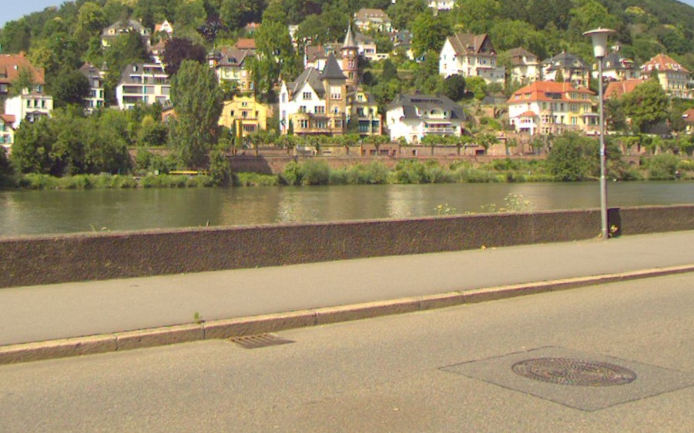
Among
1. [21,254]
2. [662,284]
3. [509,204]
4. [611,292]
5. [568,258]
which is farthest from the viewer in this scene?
[509,204]

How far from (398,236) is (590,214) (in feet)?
16.6

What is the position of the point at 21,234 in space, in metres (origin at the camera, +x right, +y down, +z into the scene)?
(-3.96, 0.22, 8.88)

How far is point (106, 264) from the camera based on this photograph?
377 inches

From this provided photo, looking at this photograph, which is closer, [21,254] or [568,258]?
[21,254]

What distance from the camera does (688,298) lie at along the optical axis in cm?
921

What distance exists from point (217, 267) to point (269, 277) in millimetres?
1195

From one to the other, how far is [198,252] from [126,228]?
1.10 metres

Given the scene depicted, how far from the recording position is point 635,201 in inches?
661

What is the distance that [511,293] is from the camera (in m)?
9.64

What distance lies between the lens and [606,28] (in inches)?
616

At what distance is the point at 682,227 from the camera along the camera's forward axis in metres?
17.1

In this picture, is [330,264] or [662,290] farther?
[330,264]

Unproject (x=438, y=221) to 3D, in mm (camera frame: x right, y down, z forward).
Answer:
(1517, 74, 13246)

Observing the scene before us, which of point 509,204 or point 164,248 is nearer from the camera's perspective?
point 164,248

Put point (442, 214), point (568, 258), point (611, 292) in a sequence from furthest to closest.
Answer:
1. point (442, 214)
2. point (568, 258)
3. point (611, 292)

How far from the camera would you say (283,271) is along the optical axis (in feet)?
33.8

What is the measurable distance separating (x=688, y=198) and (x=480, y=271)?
967 cm

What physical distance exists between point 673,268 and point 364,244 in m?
4.47

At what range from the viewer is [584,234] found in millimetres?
15465

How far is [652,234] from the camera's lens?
15744 mm

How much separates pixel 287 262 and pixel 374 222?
1961mm

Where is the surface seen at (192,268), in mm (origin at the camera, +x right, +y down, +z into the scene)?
(-2108, 684, 10236)
